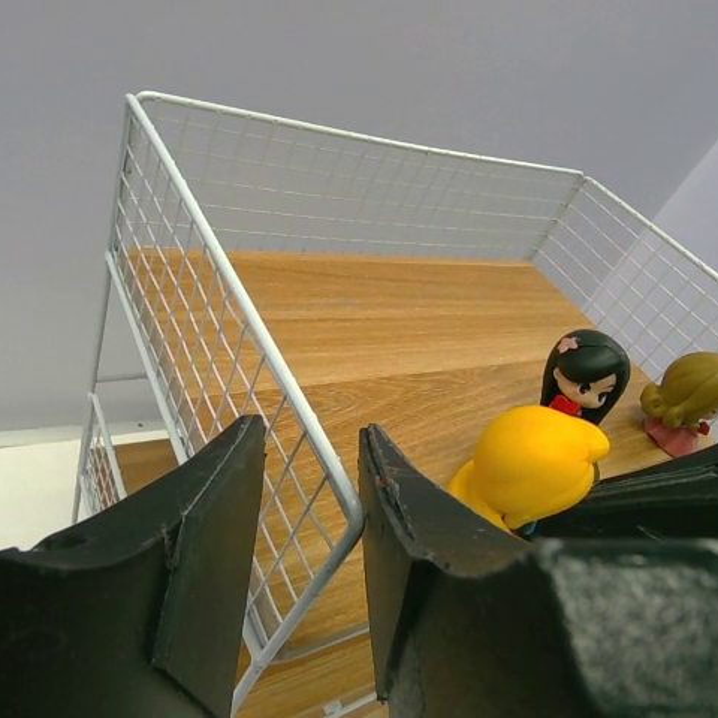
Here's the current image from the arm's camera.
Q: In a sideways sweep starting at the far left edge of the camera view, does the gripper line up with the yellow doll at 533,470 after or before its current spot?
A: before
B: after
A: B: after
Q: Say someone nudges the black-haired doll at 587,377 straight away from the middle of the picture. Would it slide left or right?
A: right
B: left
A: A: right
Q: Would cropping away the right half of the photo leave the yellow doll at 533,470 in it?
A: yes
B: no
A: B: no
